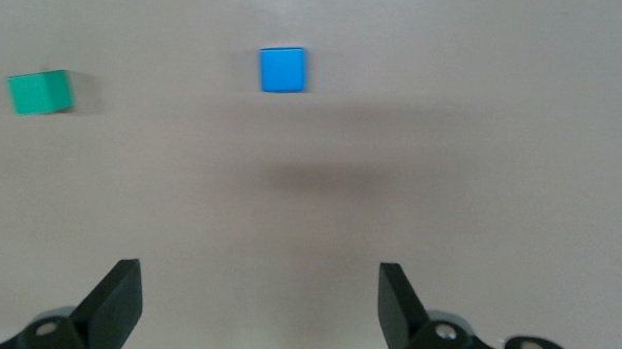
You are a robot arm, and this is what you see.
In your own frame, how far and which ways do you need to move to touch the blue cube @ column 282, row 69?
right by 5 millimeters, then up by 87 millimeters, then forward by 320 millimeters
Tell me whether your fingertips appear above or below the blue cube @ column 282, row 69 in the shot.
below
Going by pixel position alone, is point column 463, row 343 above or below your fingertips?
below
